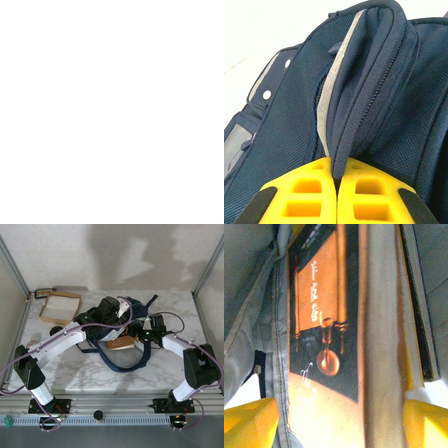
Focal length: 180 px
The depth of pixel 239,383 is 22.7 cm.
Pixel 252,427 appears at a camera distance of 7.0 cm.
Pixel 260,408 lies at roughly 7.8 cm from the camera.
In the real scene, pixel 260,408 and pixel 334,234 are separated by 11.6 cm, point to point.
